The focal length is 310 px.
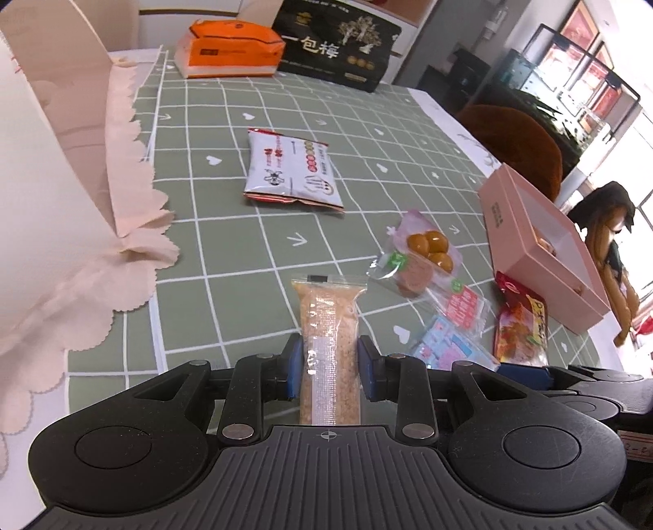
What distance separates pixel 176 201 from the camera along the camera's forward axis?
0.694 feet

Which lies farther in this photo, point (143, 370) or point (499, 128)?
point (499, 128)

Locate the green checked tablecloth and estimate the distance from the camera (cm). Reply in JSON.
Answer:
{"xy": [229, 244], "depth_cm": 20.9}

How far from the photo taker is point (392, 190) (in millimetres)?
327

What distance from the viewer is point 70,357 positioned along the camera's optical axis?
122 millimetres

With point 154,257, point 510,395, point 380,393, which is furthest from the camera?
point 154,257

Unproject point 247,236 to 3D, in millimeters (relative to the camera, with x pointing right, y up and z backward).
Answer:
(-58, 25, -219)

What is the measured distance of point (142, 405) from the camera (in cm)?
6.2

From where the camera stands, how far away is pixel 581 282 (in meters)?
0.27

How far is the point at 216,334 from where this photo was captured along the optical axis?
6.61 inches

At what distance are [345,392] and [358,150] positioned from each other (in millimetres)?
309

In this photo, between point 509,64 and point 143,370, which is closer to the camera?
point 143,370

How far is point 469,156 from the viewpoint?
52.4cm

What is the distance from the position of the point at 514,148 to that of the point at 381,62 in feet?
2.37

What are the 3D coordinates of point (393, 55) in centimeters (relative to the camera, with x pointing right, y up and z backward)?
(32.5, 105.4, -120.3)

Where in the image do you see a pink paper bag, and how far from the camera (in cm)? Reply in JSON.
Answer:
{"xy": [82, 162], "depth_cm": 19.7}

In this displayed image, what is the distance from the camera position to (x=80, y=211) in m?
0.14

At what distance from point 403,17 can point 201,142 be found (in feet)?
4.88

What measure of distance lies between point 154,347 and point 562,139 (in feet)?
7.51
